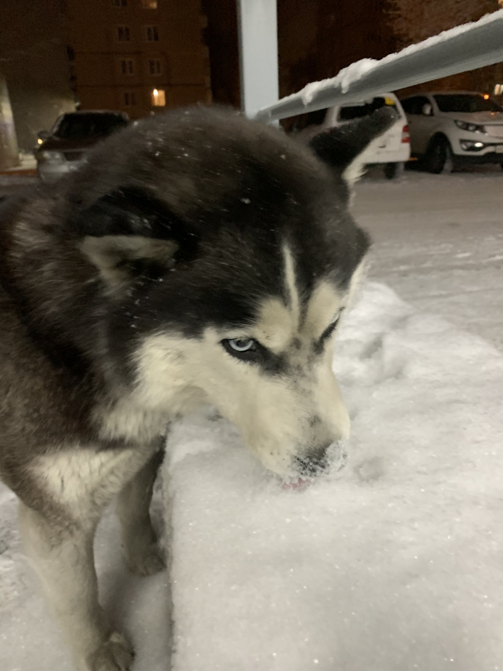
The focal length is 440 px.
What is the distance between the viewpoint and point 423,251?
3.58 m

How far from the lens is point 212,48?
23.0 meters

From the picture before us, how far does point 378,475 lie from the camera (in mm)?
1230

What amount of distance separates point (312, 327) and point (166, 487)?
2.51 ft

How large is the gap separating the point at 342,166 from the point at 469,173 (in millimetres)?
8391

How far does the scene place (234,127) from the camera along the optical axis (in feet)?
3.38

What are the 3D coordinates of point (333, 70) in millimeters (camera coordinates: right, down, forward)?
(2748, -8887, 14695)

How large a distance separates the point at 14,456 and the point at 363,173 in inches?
47.1

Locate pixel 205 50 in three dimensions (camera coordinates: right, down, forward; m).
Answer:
(-2.36, -14.74, 22.70)

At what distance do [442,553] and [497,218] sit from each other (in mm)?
4384

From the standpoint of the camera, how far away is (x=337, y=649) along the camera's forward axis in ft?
2.76

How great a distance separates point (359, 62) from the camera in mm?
1656

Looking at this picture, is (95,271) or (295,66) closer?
(95,271)

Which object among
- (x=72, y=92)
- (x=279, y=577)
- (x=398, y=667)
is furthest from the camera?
(x=72, y=92)

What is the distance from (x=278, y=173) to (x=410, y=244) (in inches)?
126

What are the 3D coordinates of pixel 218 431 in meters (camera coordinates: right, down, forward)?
(-0.11, 0.33, 1.50)

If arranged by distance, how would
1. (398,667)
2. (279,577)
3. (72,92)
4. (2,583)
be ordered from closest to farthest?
(398,667) < (279,577) < (2,583) < (72,92)

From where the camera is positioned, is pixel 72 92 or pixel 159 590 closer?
pixel 159 590

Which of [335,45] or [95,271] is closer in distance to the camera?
[95,271]

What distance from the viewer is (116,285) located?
3.13 feet

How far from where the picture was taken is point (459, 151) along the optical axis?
8039mm

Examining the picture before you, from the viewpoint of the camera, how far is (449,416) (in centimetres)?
141

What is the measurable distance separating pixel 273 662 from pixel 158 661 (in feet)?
1.61
